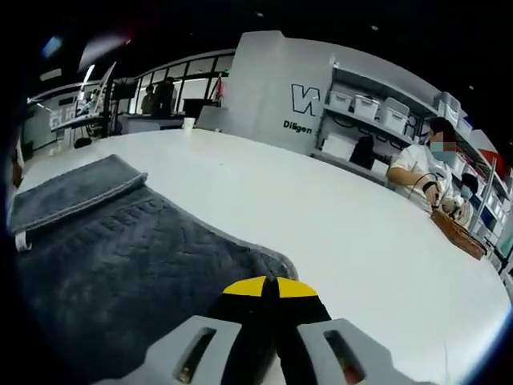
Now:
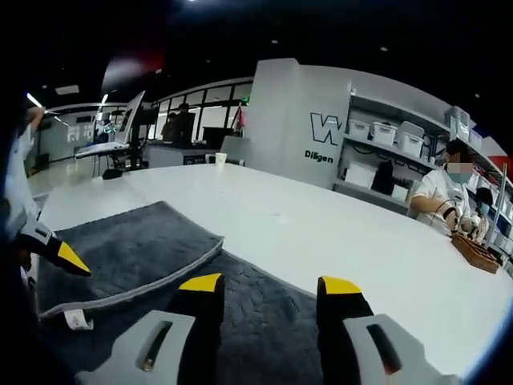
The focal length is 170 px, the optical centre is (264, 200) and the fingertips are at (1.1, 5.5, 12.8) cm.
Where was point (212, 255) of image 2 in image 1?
[130, 187]
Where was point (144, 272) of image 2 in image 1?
[75, 203]
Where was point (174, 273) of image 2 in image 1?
[91, 199]
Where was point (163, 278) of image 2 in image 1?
[81, 202]
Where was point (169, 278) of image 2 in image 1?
[87, 203]
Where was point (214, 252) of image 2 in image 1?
[132, 184]
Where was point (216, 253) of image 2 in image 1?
[135, 186]
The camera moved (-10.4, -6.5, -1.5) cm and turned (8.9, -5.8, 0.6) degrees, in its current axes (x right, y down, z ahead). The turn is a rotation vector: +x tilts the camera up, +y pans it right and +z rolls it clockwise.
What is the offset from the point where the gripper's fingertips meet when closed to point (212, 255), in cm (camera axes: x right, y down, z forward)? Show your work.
In image 1: (130, 187)
Lens distortion: too large to triangulate
Depth: about 22.5 cm
Right of the camera: about -7.5 cm
Down from the camera: about 7.7 cm
Offset = (right, down, depth) - fingertips = (-7.5, 7.7, 22.5) - (1.1, 5.5, 12.8) = (-8.6, 2.2, 9.7) cm
Between the fingers? no
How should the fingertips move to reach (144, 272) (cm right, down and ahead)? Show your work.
In image 1: (75, 203)
Lens distortion: too large to triangulate
Depth: about 16.3 cm
Right of the camera: about -15.5 cm
Down from the camera: about 9.2 cm
Offset = (right, down, depth) - fingertips = (-15.5, 9.2, 16.3) - (1.1, 5.5, 12.8) = (-16.6, 3.7, 3.5) cm
Between the fingers? no
